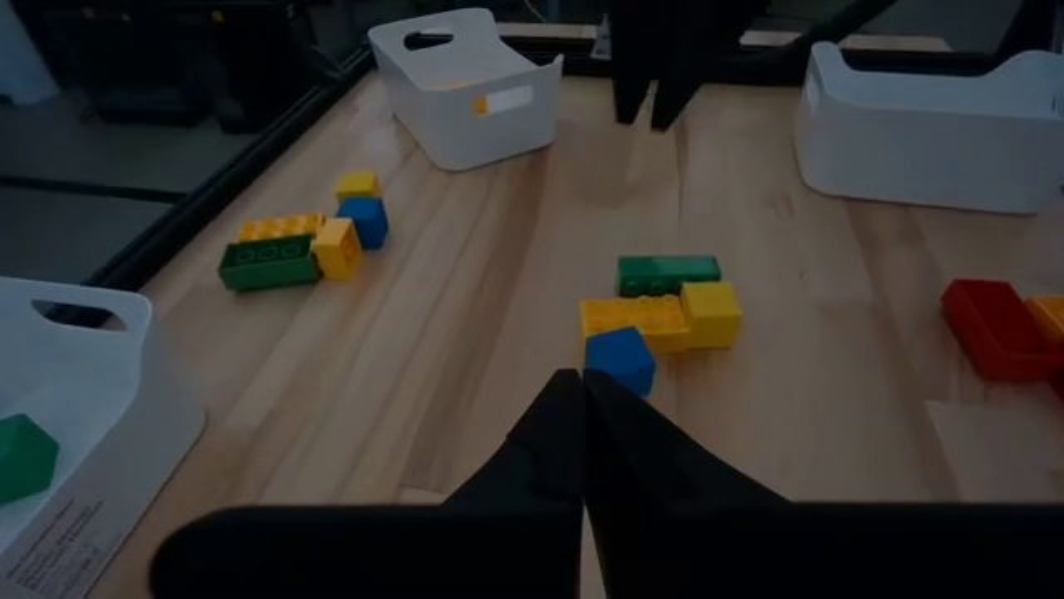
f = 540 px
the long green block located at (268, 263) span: 7 centimeters.
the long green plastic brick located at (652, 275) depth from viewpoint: 34 centimeters.
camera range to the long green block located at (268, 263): 37 centimeters.
